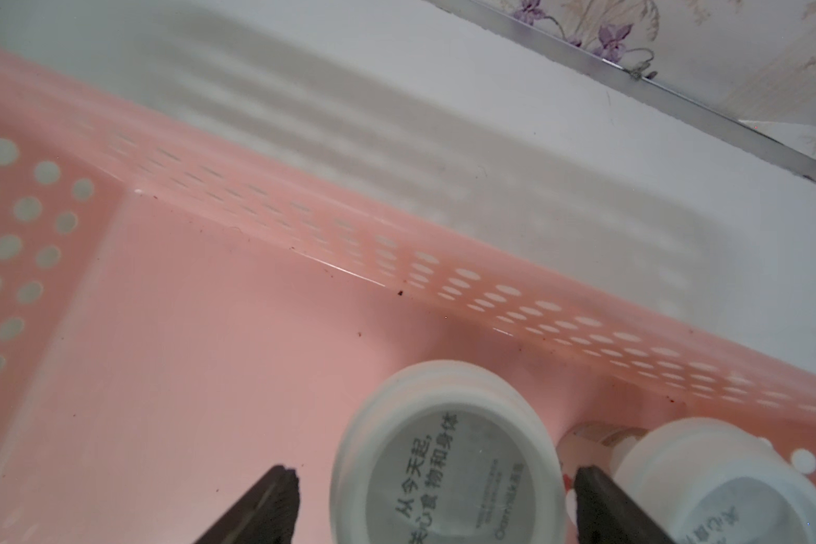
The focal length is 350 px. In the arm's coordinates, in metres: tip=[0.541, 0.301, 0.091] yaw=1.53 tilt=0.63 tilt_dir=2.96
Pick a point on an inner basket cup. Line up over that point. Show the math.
Inner basket cup: at (445, 484)
Where the gripper would land: (426, 483)
Gap right in the image ≈ 0.006 m
Gap up in the image ≈ 0.000 m
Image right, in the arm's axes = (cos(yaw), sin(yaw)) = (cos(1.53), sin(1.53)) = (0.041, 0.999)
Image up, in the arm's axes = (-sin(yaw), cos(yaw)) = (-0.999, 0.041)
Move = gap right * image right + gap up * image up = 0.006 * (0.041, 0.999) + 0.000 * (-0.999, 0.041) = (0.000, 0.006) m
New position = tip + move = (0.541, 0.301) + (0.000, 0.006) = (0.541, 0.307) m
Length of the move = sqrt(0.000^2 + 0.006^2) = 0.006 m
Lined up to begin with (within 0.02 m)? 0.006 < 0.02, so yes
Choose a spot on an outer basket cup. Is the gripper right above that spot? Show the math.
Outer basket cup: at (727, 510)
Where the gripper would land: (426, 483)
Gap right in the image ≈ 0.092 m
Gap up in the image ≈ -0.009 m
Image right, in the arm's axes = (cos(yaw), sin(yaw)) = (cos(1.53), sin(1.53)) = (0.041, 0.999)
Image up, in the arm's axes = (-sin(yaw), cos(yaw)) = (-0.999, 0.041)
Move = gap right * image right + gap up * image up = 0.092 * (0.041, 0.999) + (-0.009) * (-0.999, 0.041) = (0.013, 0.092) m
New position = tip + move = (0.541, 0.301) + (0.013, 0.092) = (0.554, 0.393) m
Length of the move = sqrt(0.013^2 + 0.092^2) = 0.093 m
Lined up (within 0.02 m)? 0.093 >= 0.02, so no
